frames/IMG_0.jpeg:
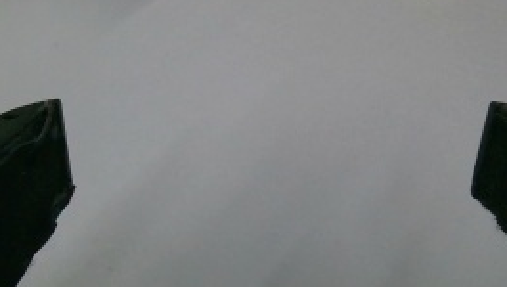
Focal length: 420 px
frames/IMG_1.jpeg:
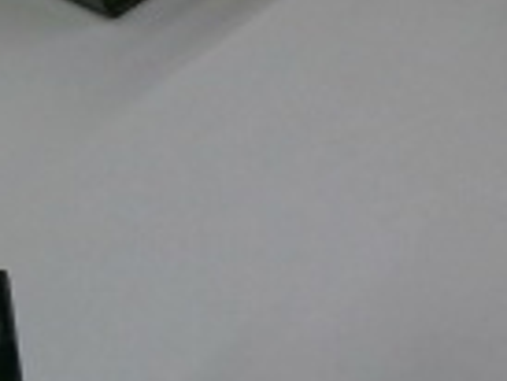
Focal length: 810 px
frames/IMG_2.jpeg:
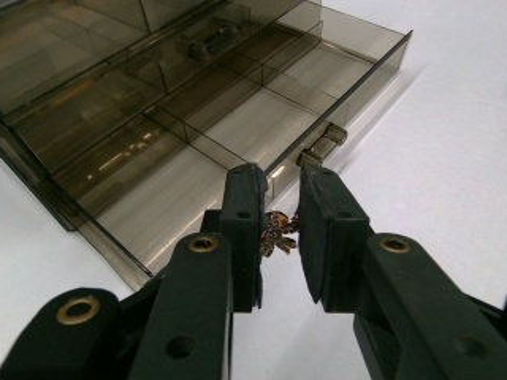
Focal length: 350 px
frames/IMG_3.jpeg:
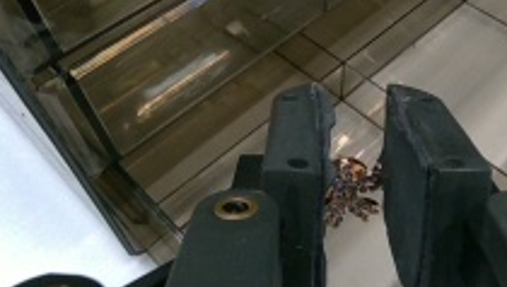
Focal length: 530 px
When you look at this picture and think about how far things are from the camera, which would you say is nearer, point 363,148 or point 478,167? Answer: Point 478,167
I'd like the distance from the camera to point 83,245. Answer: 163mm
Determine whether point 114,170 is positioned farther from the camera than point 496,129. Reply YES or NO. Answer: NO
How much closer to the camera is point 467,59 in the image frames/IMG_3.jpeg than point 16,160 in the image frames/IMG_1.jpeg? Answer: 64mm
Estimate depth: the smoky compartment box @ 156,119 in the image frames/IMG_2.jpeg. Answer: 218mm
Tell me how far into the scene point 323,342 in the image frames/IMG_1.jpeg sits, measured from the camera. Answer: 177mm
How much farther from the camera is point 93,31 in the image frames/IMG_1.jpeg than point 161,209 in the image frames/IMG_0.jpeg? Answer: 130mm
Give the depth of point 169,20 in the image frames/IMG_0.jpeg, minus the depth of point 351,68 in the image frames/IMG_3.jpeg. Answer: 46mm
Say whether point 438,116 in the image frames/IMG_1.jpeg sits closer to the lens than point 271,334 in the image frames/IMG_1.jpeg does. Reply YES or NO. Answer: NO
